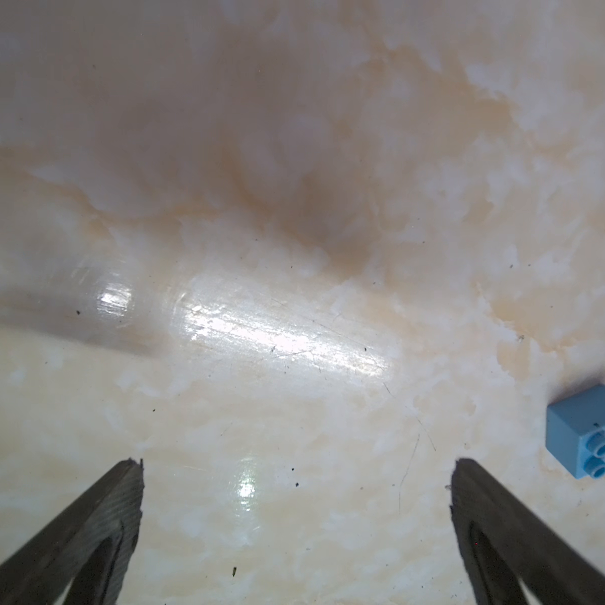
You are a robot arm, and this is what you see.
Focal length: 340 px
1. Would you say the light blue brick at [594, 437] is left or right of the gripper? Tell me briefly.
It's right for the light blue brick at [594, 437].
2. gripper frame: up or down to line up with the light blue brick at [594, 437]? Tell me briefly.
You'd move down.
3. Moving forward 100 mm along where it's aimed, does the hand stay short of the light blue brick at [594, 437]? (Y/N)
N.
